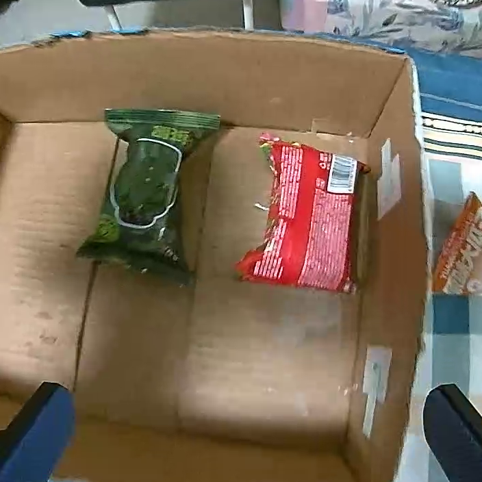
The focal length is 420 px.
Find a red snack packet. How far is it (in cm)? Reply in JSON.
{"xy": [309, 218], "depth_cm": 27.0}
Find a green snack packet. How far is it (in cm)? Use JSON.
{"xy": [144, 194], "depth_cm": 26.6}
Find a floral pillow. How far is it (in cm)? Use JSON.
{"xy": [387, 5], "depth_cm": 78.5}
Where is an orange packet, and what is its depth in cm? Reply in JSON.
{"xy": [463, 246], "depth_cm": 26.9}
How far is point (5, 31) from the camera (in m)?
1.284
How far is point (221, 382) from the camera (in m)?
0.284
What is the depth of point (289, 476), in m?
0.217
